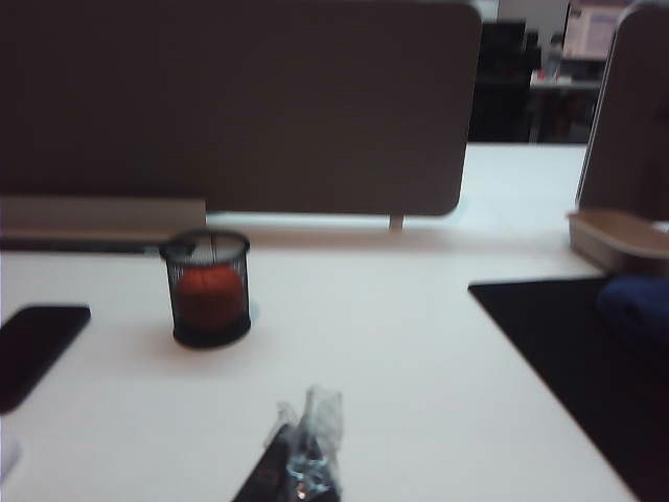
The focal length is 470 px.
Can you see the black mat? True or false?
True.

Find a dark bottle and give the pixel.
I can't see the dark bottle here.

